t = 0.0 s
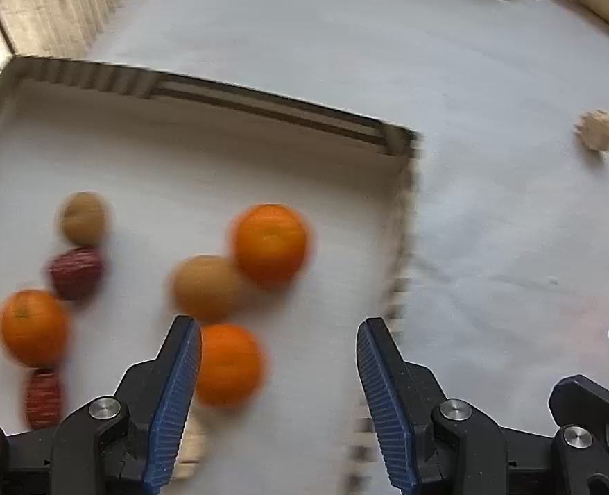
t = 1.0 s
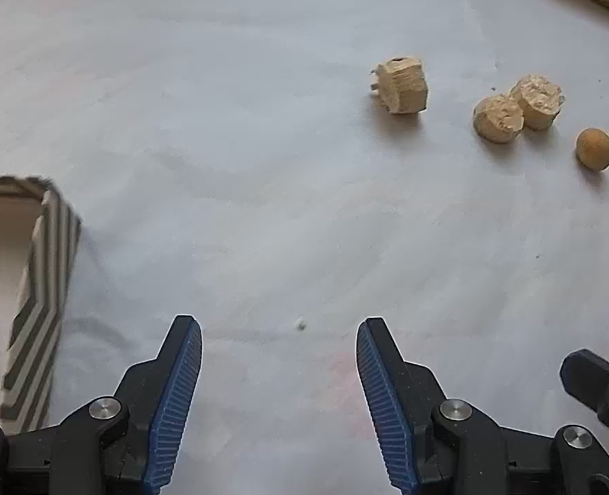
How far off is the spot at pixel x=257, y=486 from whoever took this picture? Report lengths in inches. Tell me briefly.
Close to 5.4 in.

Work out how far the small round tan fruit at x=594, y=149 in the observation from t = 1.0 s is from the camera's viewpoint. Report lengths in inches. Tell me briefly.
I'd estimate 7.8 in.

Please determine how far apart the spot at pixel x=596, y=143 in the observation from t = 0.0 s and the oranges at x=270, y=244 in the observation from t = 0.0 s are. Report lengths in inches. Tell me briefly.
Approximately 9.1 in.

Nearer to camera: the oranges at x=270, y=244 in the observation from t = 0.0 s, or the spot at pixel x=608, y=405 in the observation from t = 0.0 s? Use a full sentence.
Pretty sure it's the spot at pixel x=608, y=405 in the observation from t = 0.0 s.

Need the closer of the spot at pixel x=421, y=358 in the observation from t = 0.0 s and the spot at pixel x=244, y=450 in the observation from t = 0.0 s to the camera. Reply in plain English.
The spot at pixel x=244, y=450 in the observation from t = 0.0 s, by the look of it.

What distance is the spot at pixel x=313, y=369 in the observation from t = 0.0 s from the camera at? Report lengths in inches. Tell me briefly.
That's 6.7 in.

